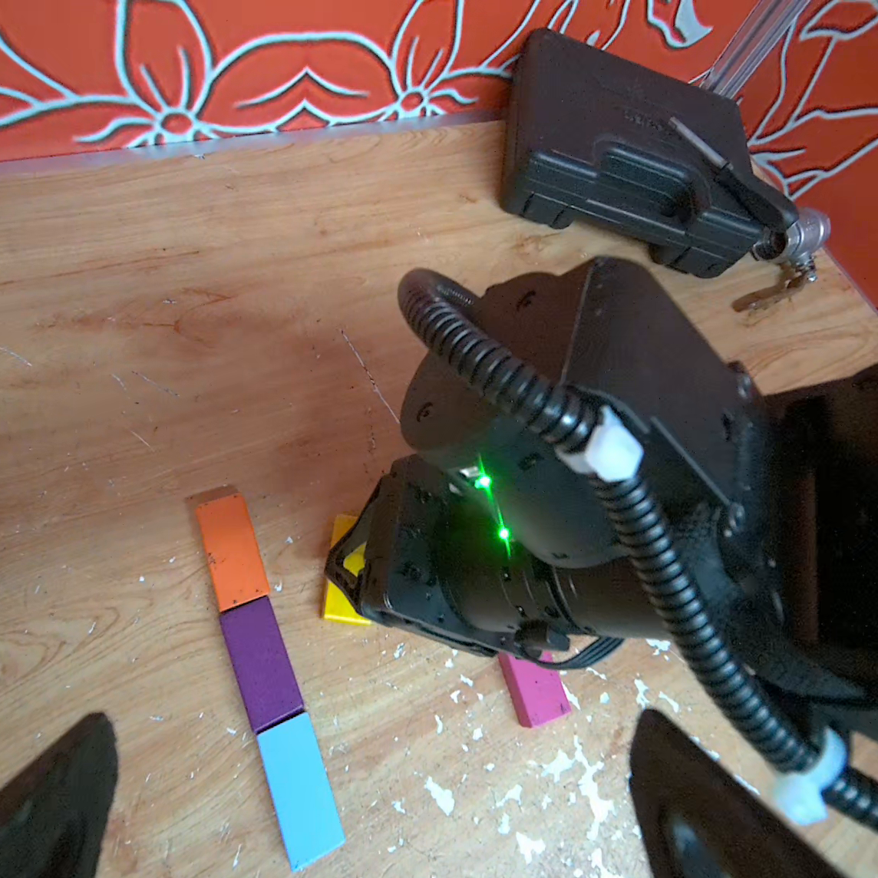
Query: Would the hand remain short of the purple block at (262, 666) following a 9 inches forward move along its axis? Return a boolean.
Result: false
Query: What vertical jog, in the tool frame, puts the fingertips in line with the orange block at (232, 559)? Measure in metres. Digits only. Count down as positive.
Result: 0.103
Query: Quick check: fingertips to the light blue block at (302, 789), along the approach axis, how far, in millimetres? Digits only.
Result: 98
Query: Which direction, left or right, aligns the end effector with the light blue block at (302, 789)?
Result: left
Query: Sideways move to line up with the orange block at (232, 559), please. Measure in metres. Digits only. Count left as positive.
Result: 0.082
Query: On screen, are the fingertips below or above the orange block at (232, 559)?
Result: below
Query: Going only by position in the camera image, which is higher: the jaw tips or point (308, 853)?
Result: the jaw tips
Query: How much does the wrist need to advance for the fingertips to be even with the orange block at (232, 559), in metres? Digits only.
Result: 0.178
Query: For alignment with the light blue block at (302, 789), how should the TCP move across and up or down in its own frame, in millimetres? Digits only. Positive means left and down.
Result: (37, 177)
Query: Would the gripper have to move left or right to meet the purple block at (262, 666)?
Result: left
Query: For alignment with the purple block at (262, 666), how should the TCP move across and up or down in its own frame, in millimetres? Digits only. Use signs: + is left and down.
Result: (61, 140)
